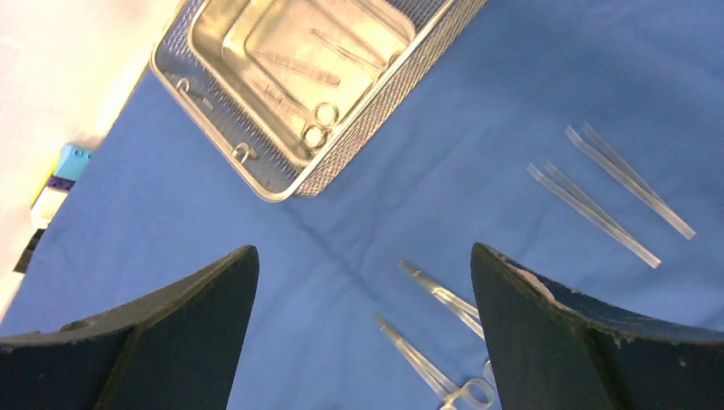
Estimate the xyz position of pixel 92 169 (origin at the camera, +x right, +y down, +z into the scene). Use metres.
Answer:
(-0.398, -0.053, 0.528)

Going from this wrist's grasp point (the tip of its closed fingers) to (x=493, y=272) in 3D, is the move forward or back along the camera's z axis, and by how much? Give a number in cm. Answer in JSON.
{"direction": "back", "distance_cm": 2.7}

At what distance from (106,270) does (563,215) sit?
57.1cm

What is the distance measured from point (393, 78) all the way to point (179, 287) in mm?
256

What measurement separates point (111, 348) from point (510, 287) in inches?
3.77

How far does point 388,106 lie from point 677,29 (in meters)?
0.229

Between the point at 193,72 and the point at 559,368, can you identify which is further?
the point at 193,72

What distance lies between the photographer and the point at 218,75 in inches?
15.33

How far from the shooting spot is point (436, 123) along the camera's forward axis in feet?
1.130

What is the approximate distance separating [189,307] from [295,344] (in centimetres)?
32.5

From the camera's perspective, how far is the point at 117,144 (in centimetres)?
51.2

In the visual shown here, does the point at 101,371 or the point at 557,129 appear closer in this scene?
the point at 101,371

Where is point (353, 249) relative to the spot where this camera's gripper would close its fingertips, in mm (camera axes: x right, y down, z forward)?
(-12, 25, 221)

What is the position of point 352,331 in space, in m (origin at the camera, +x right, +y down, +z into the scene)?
(-0.015, 0.125, 0.367)

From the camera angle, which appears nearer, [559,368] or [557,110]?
[559,368]

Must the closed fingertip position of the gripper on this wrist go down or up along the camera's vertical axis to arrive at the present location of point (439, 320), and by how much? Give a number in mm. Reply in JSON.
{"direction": "down", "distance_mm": 85}

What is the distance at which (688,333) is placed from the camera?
0.202 ft

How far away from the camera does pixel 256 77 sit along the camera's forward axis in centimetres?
42.0

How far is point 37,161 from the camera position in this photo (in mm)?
521

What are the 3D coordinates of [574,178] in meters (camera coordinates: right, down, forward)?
(0.169, -0.022, 0.300)

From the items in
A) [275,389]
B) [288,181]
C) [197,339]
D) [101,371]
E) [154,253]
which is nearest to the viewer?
[101,371]

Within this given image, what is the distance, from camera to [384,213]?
0.360 meters

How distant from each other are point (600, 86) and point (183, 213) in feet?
1.521

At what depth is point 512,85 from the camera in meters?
0.321

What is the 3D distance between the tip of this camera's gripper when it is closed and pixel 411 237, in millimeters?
204

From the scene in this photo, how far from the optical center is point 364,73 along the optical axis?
14.55 inches

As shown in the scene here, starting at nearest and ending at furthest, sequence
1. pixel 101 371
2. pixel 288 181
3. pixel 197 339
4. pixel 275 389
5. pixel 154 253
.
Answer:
pixel 101 371, pixel 197 339, pixel 288 181, pixel 275 389, pixel 154 253
